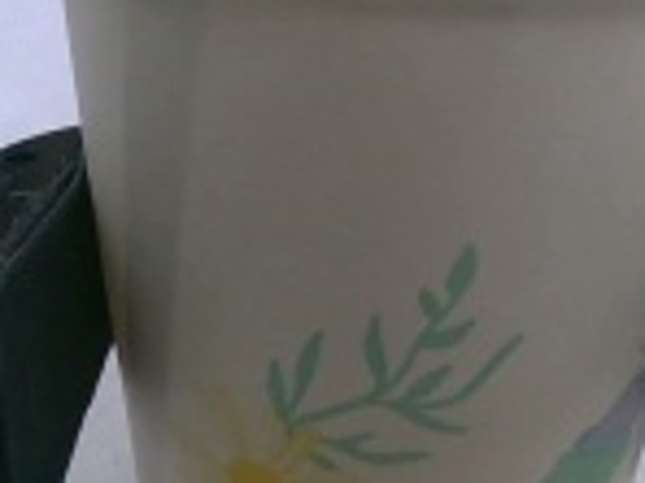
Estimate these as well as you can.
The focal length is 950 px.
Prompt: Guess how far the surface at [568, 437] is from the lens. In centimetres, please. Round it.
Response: 8 cm

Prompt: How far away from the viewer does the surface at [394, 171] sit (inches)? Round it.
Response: 3 in

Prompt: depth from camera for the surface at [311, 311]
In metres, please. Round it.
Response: 0.07 m

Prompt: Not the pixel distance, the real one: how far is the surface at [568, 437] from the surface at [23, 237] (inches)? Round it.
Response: 2 in

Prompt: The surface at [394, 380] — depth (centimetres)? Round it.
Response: 8 cm

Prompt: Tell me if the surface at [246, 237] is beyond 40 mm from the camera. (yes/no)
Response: yes

